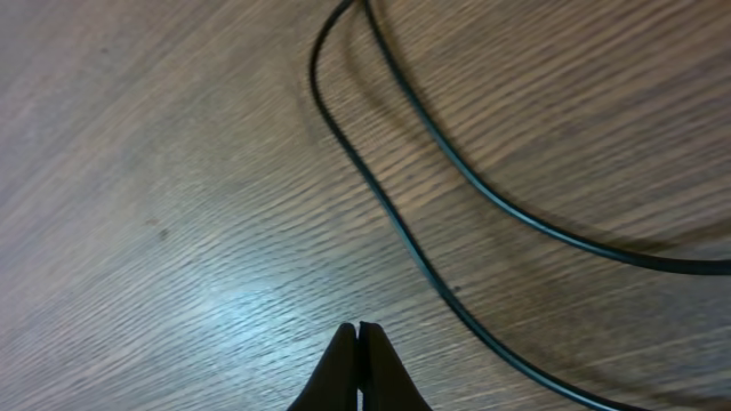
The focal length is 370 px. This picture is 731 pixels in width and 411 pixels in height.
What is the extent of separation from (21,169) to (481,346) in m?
0.324

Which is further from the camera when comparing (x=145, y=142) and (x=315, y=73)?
(x=145, y=142)

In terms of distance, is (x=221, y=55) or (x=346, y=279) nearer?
(x=346, y=279)

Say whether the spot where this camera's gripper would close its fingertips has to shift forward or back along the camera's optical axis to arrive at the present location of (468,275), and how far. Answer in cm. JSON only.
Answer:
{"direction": "forward", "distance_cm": 2.8}

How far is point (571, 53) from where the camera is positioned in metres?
0.119

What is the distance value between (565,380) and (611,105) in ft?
0.273

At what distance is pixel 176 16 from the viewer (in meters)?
0.212

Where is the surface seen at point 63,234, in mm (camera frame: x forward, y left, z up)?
(227, 185, -19)

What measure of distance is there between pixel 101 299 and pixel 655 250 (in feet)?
0.819

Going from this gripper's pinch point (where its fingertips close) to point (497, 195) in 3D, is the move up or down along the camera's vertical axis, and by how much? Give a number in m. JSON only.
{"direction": "up", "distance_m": 0.038}

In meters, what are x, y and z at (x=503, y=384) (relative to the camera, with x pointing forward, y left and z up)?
(0.113, -0.044, -0.056)

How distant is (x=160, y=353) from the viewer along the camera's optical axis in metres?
0.177

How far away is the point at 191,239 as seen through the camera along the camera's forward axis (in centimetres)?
17.9

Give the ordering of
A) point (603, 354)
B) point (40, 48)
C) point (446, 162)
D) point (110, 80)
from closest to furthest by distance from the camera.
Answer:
1. point (603, 354)
2. point (446, 162)
3. point (110, 80)
4. point (40, 48)

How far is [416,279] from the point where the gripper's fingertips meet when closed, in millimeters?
41

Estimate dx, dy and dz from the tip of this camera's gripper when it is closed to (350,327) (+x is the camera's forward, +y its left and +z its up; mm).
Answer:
(-6, 3, 6)

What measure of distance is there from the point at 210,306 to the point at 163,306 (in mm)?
31

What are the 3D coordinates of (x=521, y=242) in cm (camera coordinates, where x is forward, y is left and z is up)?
(11.7, -5.1, -1.2)

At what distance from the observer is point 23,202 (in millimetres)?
254

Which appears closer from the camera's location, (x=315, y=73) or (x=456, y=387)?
(x=456, y=387)

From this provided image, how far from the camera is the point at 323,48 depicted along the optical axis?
0.532ft

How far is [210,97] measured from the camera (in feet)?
0.618

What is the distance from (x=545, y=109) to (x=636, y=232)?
4.6 centimetres

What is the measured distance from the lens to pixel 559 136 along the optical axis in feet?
0.384

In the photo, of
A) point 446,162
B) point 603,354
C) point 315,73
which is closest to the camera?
point 603,354

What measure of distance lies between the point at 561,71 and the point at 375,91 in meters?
0.066

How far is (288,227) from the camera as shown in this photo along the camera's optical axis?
0.512ft
